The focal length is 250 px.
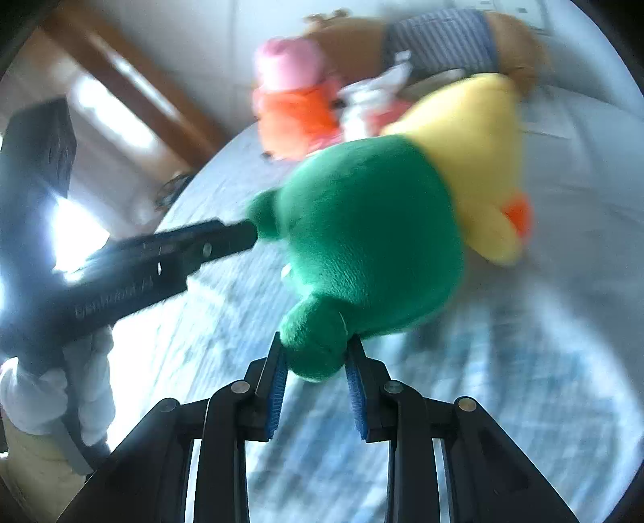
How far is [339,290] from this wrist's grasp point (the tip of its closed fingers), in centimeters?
3.7

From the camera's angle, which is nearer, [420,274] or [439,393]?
[420,274]

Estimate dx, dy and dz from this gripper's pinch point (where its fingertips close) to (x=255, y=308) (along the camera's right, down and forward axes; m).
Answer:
(-0.062, -0.002, 0.114)

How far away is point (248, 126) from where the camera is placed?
1.917ft

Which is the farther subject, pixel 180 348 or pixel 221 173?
pixel 221 173

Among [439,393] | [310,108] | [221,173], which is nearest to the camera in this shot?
[439,393]

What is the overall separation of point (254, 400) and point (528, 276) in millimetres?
182

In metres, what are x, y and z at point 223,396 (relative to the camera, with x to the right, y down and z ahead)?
(-0.030, 0.039, 0.069)

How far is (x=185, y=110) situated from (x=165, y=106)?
69 millimetres

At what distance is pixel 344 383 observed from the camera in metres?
0.17

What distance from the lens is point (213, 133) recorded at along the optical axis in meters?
0.62

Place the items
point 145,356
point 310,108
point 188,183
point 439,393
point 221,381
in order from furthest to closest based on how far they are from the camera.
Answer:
1. point 188,183
2. point 145,356
3. point 310,108
4. point 221,381
5. point 439,393

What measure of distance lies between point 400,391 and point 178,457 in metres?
0.07

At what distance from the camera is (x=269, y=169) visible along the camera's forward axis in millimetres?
371

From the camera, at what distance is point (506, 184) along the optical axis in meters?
0.09

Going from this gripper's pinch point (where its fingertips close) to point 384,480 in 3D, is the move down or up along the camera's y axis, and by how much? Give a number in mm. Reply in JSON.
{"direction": "down", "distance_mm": 99}

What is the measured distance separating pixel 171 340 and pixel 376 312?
0.31 meters

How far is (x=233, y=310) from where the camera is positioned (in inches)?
10.21

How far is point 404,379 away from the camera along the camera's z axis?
14.7cm

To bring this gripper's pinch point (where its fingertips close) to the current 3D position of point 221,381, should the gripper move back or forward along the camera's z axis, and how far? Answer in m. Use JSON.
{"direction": "forward", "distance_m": 0.093}

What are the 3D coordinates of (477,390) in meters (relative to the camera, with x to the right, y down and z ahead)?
(0.100, 0.072, 0.118)

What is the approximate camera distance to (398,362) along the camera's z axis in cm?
15.5

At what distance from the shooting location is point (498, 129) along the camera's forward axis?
0.07m

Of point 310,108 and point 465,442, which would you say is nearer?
point 465,442

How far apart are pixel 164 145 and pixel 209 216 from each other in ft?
1.51

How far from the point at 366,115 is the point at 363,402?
215 millimetres

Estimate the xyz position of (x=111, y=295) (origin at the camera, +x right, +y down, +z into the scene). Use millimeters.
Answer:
(-71, 7, 64)
